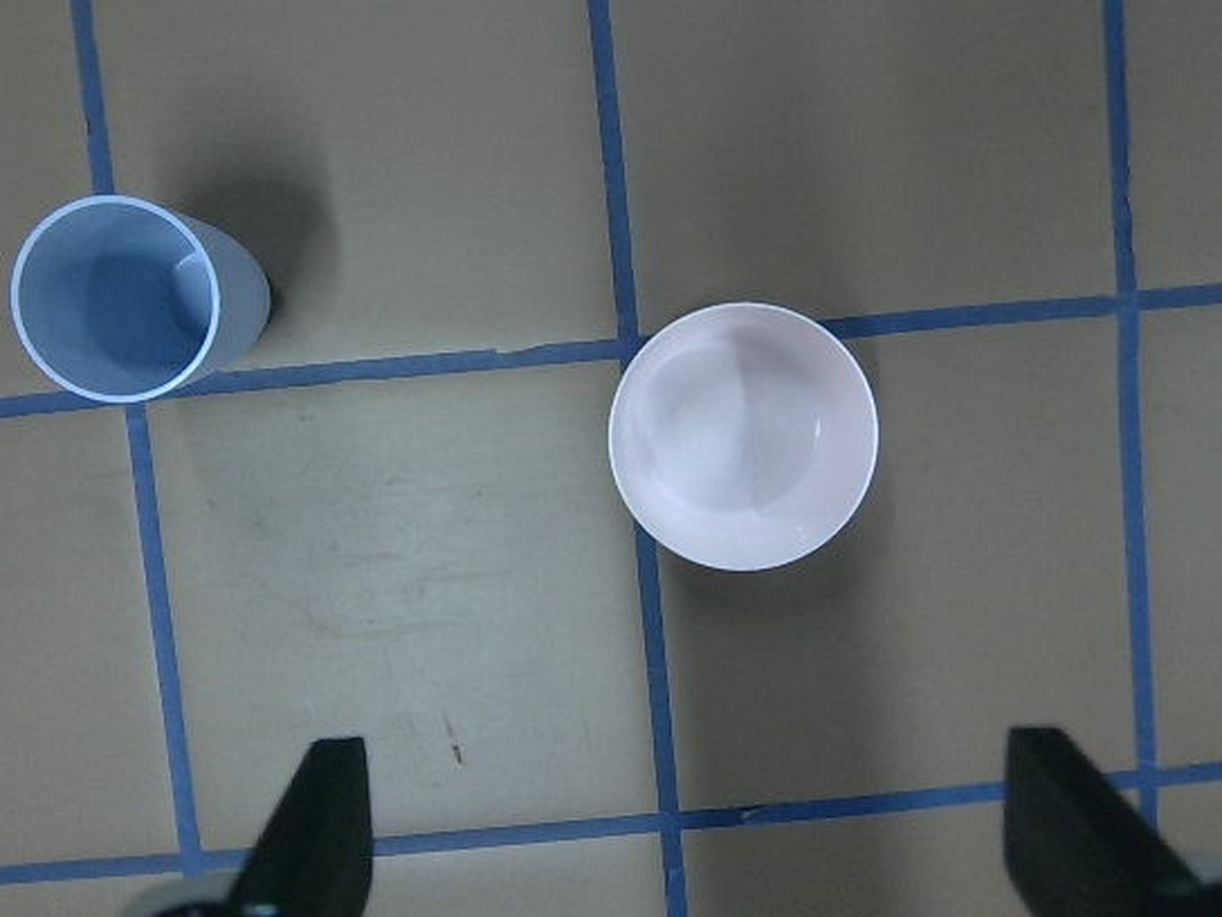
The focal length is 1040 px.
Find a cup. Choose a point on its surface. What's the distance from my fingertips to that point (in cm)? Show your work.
Where the fingertips would meet: at (679, 755), depth ≈ 16.0 cm
Cup: at (135, 300), depth ≈ 47.8 cm
Ahead = object depth − fingertip depth = 47.8 − 16.0 = 31.8 cm
Right of the fingertips ≈ -22.5 cm
Down from the fingertips ≈ -9.5 cm
Straight-line distance = √(ahead² + right² + down²) = √(31.8² + (-22.5)² + (-9.5)²) = 40.1 cm
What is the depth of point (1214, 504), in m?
0.511
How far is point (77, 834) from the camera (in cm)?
52.2
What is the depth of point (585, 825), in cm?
52.4
